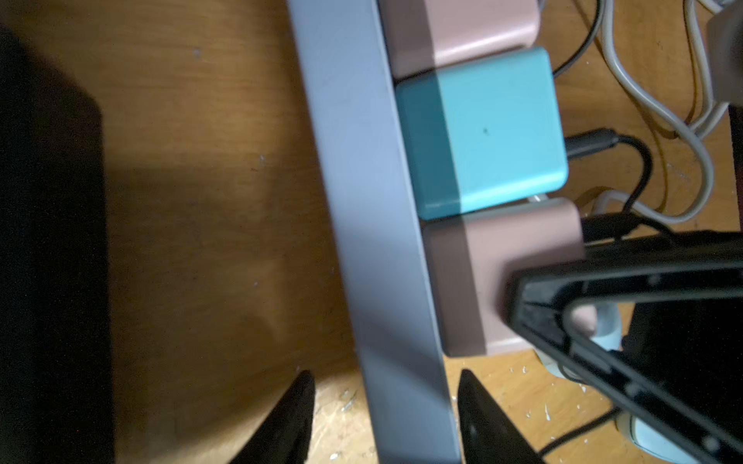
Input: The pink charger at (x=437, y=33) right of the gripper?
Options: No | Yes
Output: Yes
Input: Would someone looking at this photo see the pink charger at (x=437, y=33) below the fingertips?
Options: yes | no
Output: no
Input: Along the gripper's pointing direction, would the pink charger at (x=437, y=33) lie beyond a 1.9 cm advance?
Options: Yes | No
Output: Yes
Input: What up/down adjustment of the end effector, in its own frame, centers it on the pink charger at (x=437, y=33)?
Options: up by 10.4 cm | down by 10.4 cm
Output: up by 10.4 cm
